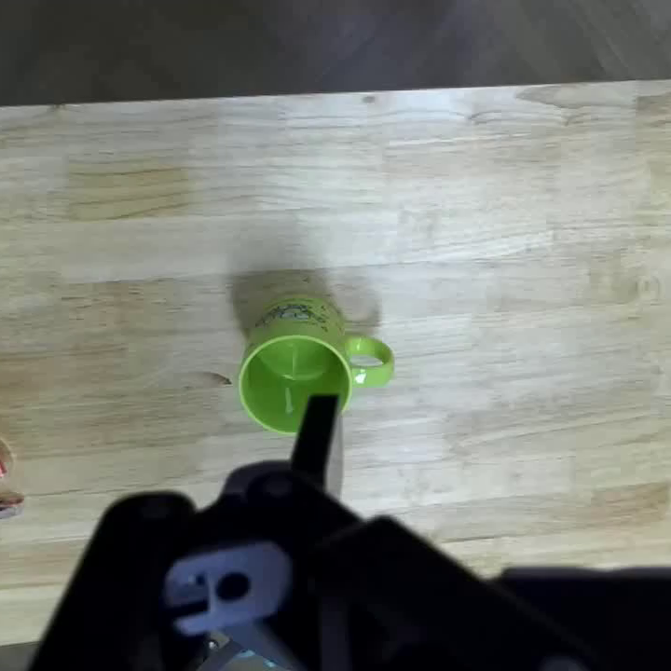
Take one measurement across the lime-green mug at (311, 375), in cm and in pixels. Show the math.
Real span ≈ 9.4 cm
Endpoints: (250, 329), (347, 403)
Apparent span = √((347 − 250)² + (403 − 329)²) = 122 px
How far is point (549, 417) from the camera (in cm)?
66.4
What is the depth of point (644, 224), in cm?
59.6
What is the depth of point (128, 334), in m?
0.581
